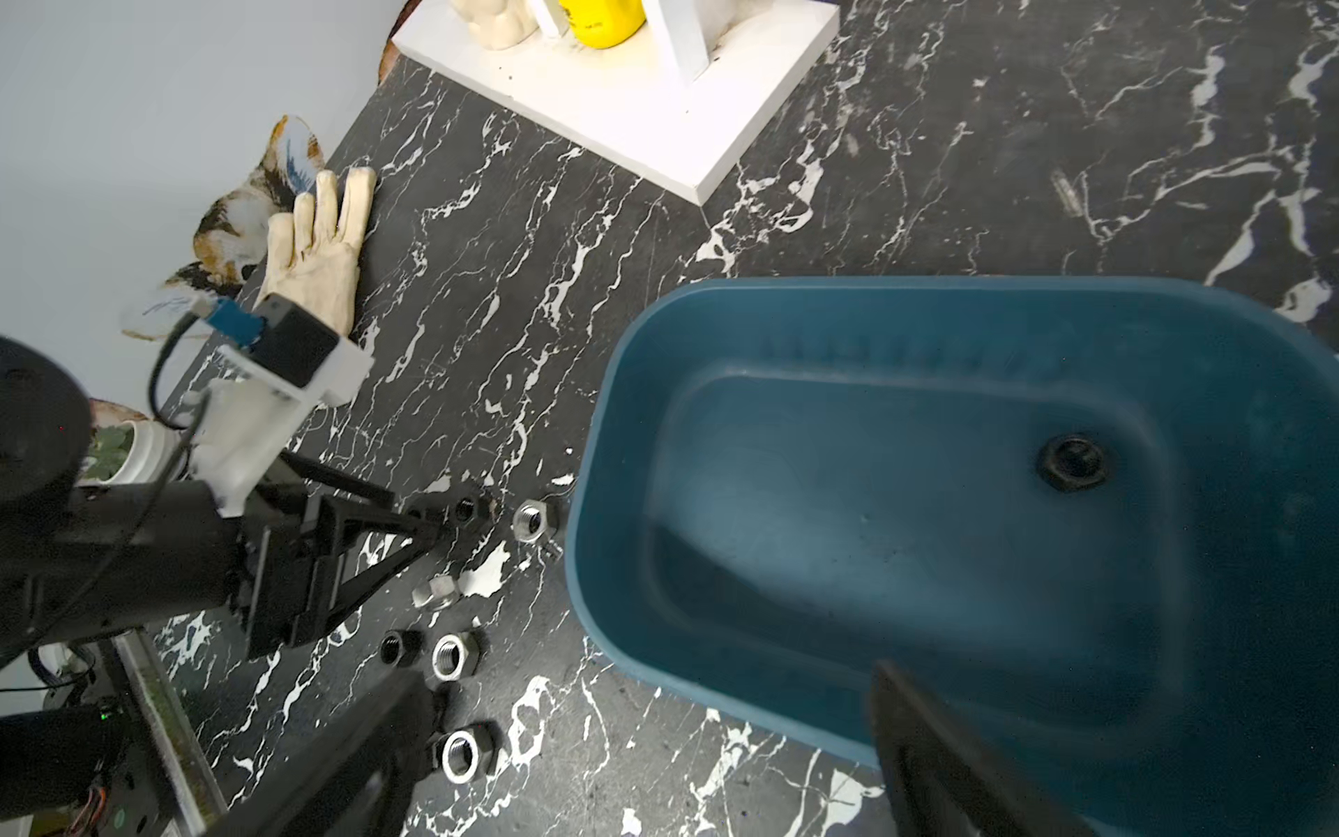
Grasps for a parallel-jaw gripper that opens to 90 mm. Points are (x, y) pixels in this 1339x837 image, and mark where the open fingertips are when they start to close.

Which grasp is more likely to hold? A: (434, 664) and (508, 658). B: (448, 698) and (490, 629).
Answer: B

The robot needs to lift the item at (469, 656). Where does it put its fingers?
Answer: [[439, 698], [487, 614]]

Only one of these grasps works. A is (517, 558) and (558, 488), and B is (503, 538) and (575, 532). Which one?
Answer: B

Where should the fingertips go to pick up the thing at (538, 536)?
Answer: [[504, 535], [575, 520]]

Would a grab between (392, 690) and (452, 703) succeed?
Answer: No

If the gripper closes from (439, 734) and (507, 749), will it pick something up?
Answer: Yes

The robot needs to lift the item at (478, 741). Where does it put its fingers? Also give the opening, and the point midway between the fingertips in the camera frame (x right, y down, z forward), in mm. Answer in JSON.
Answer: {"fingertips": [[464, 704], [476, 805]], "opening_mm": 46, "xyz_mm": [-99, 169, 258]}

